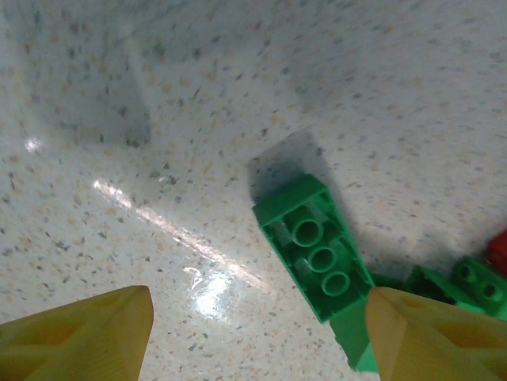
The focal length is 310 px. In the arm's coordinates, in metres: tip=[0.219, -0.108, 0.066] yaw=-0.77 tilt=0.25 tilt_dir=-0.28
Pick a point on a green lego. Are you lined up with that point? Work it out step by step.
Green lego: pixel (299, 221)
Going straight down, the gripper lands at: (231, 221)
Gap right in the picture ≈ 0.026 m
Gap up in the picture ≈ 0.008 m
Picture right, in the arm's axes = (cos(yaw), sin(yaw)) = (cos(-0.77), sin(-0.77)) = (0.718, -0.696)
Picture up, in the arm's axes = (-sin(yaw), cos(yaw)) = (0.696, 0.718)
Move = gap right × picture right + gap up × picture up = 0.026 × (0.718, -0.696) + 0.008 × (0.696, 0.718) = (0.024, -0.012) m
New position = tip + move = (0.219, -0.108) + (0.024, -0.012) = (0.243, -0.120) m
Length of the move = √(0.024² + (-0.012)²) = 0.027 m
Lined up (within 0.02 m)? 0.027 ≥ 0.02, so no
